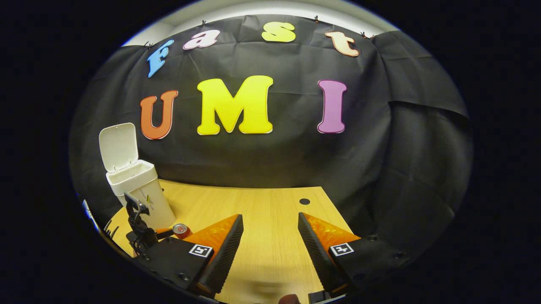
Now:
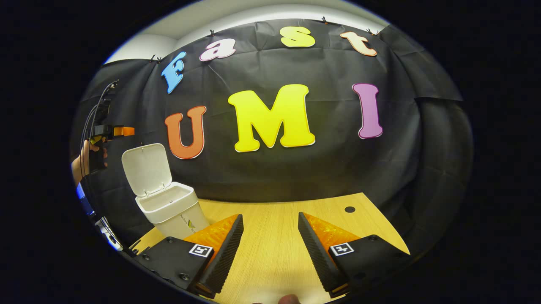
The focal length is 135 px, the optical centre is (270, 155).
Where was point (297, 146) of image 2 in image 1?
[255, 133]
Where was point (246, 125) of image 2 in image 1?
[210, 110]
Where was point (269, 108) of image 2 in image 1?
[233, 96]
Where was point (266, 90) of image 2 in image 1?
[233, 79]
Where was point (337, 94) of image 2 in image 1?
[302, 88]
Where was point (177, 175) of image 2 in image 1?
[143, 153]
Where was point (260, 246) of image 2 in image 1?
hidden
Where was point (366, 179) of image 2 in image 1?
[323, 173]
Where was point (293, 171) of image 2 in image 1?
[248, 157]
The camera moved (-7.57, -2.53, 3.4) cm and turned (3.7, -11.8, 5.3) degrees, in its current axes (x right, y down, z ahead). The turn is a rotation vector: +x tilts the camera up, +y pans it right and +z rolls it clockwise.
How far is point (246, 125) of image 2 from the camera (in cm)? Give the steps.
Match in image 1: (210, 110)
Lens distortion: too large to triangulate
Estimated depth ≈ 58.0 cm
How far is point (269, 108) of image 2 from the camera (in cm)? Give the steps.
Match in image 1: (233, 96)
Lens distortion: too large to triangulate
Estimated depth ≈ 55.6 cm
